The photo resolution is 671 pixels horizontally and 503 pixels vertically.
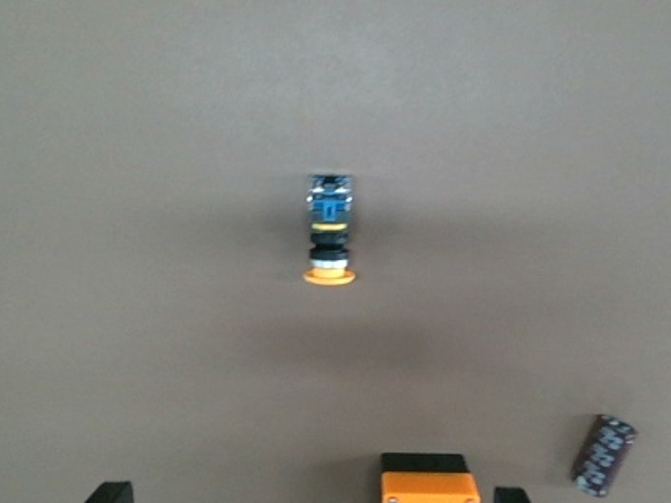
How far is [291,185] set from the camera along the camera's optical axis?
1.538 ft

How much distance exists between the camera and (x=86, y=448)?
0.517 m

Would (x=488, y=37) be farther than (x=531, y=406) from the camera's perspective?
No

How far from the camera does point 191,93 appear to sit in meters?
0.459

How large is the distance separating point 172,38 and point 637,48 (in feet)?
1.106

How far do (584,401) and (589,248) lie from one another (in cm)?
12.9

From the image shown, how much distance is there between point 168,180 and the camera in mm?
472

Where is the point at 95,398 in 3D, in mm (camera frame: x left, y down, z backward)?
(199, 122, -508)

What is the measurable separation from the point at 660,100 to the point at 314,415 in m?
0.363

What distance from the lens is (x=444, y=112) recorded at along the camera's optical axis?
455 millimetres

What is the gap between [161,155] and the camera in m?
0.468

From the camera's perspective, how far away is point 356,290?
482 mm

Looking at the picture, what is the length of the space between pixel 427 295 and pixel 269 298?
12.5 centimetres

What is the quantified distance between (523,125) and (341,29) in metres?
0.151

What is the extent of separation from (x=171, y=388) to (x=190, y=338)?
0.048 meters

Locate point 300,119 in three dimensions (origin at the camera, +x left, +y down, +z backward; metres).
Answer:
(0.025, -0.098, -0.460)

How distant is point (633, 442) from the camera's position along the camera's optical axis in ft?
1.632

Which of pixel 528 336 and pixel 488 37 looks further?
pixel 528 336

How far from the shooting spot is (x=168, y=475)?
1.703 ft

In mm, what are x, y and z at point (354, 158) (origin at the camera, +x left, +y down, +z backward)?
(-15, -70, -463)

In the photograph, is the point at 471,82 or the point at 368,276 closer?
the point at 471,82
